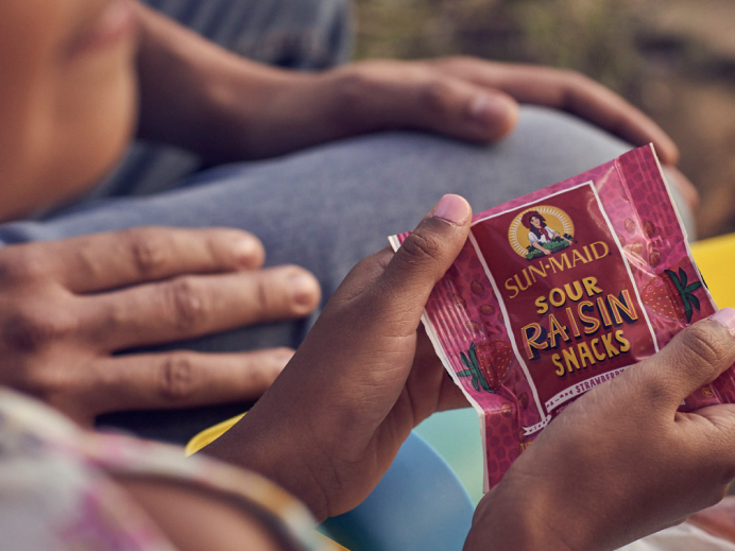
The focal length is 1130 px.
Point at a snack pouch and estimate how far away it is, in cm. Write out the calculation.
Position in the image: (567, 299)
Opposite edges: (463, 389), (674, 208)
Size in pixels = √((674 - 463)² + (389 - 208)²) = 278 px
Actual size ≈ 8.5 cm
Distance = focal length × actual size / size in pixels = 1130 × 8.5 / 278 = 34.6 cm
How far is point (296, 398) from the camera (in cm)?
32.9
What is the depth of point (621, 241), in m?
0.347
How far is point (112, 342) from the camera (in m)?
0.401
